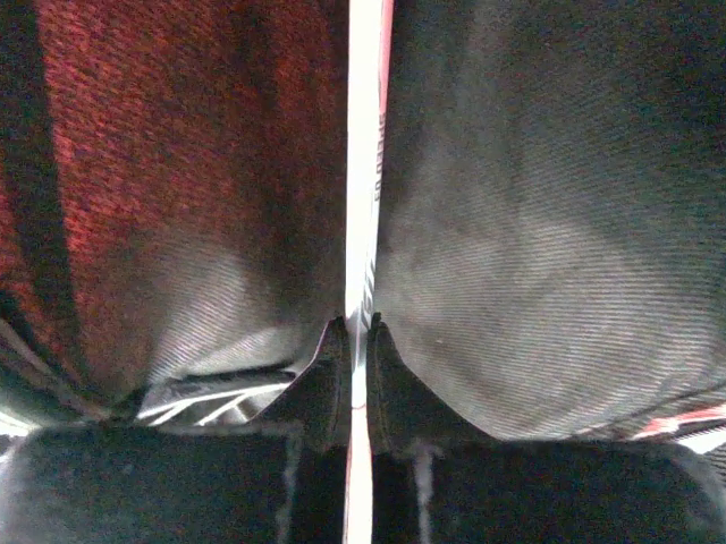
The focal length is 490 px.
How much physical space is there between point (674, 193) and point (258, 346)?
130 mm

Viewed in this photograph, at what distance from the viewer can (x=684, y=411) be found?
12.7 centimetres

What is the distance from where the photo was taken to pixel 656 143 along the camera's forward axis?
0.346ft

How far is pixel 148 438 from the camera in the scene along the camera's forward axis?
3.3cm

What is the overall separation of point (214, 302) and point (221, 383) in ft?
0.12

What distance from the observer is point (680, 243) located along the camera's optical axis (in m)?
0.11

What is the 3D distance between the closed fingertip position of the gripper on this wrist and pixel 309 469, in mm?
110

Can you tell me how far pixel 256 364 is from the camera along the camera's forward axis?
0.576 feet

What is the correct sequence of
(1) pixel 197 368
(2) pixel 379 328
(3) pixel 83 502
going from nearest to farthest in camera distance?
(3) pixel 83 502 < (2) pixel 379 328 < (1) pixel 197 368

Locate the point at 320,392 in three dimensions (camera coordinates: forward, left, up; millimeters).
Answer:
(89, 8, -22)

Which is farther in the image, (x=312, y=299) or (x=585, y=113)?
(x=312, y=299)

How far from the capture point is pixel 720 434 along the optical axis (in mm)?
121

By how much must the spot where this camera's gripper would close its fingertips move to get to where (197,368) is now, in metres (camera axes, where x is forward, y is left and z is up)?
(0.016, 0.055, -0.016)

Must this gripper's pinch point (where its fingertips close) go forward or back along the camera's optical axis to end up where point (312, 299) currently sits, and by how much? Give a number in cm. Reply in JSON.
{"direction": "forward", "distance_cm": 3.3}

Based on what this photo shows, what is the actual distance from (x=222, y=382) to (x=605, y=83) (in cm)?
14.6

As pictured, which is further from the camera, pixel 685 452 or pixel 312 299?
pixel 312 299

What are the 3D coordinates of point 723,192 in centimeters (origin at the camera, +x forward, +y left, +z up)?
(9.7, -7.2, 1.6)

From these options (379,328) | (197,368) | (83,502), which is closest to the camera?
(83,502)

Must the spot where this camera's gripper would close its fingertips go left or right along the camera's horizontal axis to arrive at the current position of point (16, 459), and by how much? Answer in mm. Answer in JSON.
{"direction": "left", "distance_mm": 23}

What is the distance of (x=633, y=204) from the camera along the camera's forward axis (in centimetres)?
11.6

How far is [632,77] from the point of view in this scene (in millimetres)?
105

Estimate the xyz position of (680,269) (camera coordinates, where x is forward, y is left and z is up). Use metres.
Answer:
(0.111, -0.073, 0.001)

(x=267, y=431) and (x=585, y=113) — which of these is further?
(x=585, y=113)

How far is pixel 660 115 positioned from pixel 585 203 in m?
0.03

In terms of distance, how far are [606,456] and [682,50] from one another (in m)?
0.10

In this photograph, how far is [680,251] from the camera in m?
0.11

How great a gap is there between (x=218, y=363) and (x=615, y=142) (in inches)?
5.28
